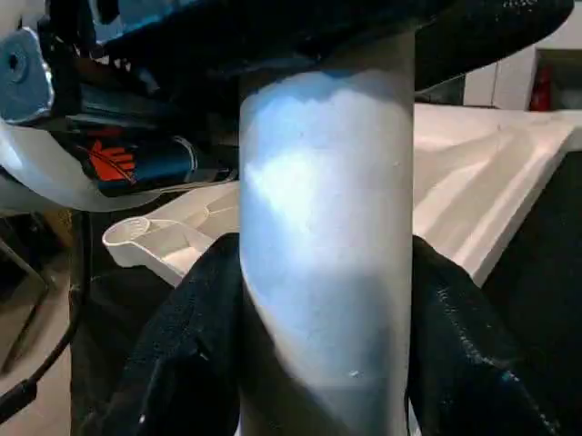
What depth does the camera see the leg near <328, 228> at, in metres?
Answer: Around 0.079 metres
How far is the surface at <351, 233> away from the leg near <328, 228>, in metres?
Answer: Around 0.005 metres
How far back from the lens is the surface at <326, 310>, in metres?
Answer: Around 0.079 metres
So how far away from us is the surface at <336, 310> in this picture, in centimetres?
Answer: Around 7.9 centimetres
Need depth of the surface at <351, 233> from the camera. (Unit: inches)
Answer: Around 3.1 inches
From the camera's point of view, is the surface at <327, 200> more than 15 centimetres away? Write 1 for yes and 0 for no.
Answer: 0
